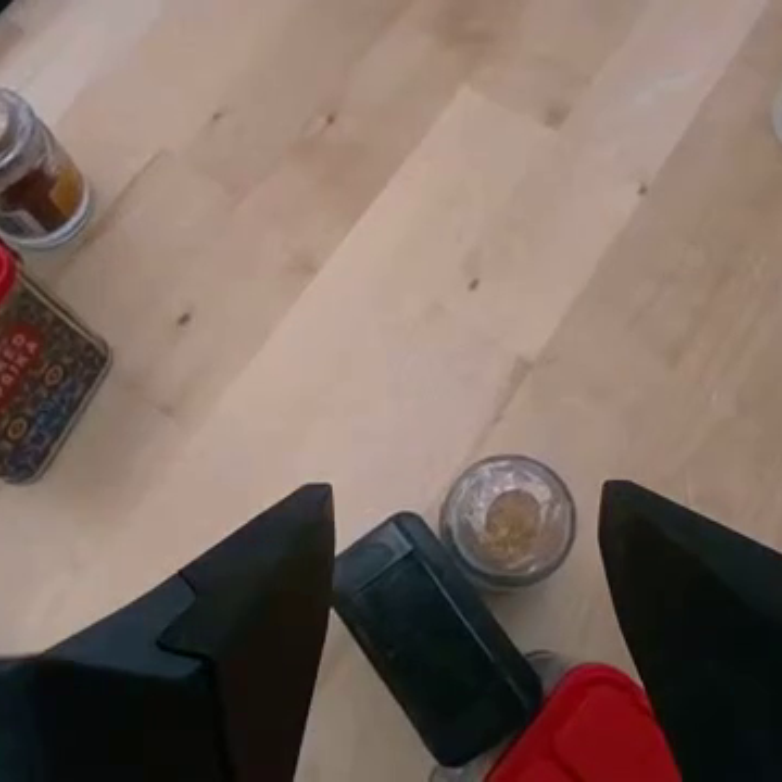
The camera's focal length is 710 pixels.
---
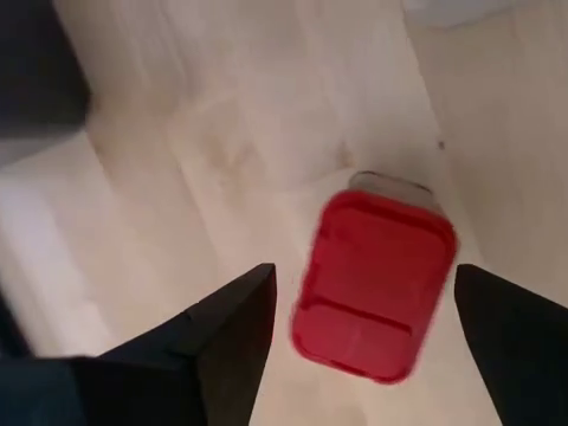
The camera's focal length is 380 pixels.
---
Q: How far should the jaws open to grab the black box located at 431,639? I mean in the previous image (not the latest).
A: ~3.0 centimetres
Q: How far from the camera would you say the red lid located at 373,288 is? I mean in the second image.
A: ~13.0 centimetres
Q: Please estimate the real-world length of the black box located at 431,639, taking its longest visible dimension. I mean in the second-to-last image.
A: ~5.8 centimetres
